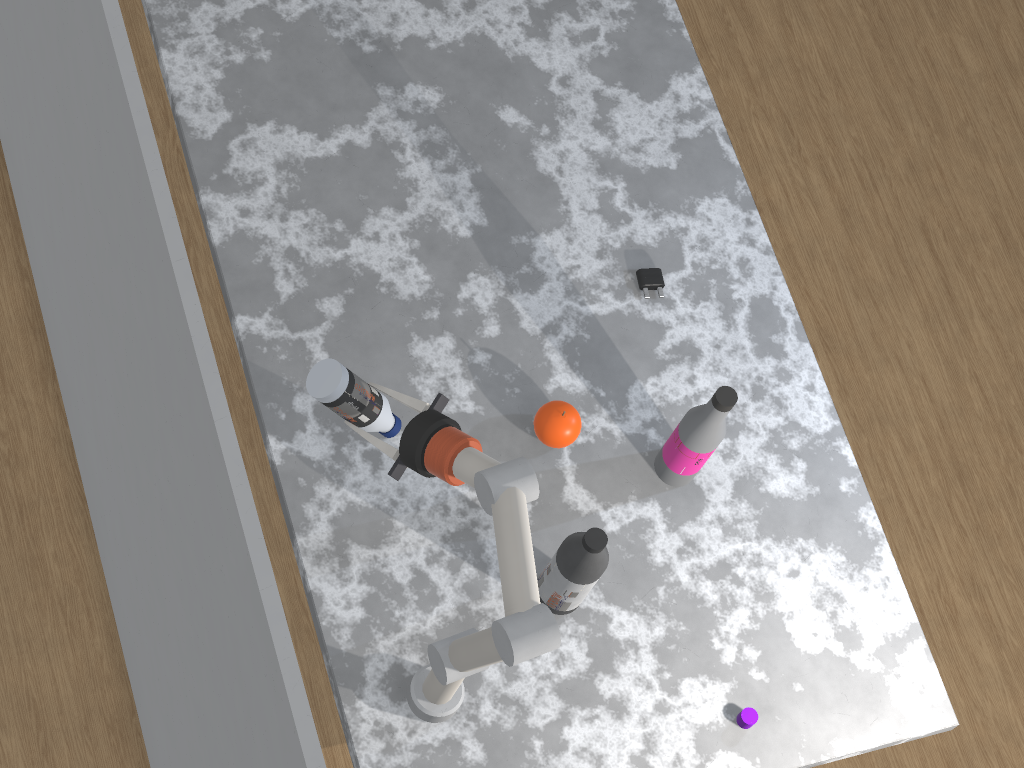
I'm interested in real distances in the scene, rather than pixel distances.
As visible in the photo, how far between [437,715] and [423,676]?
0.173 feet

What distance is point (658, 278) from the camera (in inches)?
116.36

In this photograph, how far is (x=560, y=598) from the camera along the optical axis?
266.3 cm

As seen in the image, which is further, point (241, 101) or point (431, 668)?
point (241, 101)

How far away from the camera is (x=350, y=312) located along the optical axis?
2839mm

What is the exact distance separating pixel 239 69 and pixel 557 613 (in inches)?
36.32

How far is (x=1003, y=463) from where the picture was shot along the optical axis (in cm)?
401.0

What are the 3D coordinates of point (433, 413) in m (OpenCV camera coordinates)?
(-0.093, 0.035, 2.444)

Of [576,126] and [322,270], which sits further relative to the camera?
[576,126]

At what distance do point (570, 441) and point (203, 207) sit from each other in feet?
1.997

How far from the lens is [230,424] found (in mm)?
2300

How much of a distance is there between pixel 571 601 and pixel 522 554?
0.395 m

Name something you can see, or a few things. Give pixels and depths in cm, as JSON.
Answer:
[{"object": "cap", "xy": [747, 718], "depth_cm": 268.6}]

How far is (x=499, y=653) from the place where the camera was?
225.1 centimetres

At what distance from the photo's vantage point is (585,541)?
8.374ft

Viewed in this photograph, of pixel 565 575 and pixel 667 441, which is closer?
pixel 565 575

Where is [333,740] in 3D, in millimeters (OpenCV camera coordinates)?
(-302, 603, 3473)

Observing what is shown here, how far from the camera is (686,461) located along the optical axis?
2.761 meters
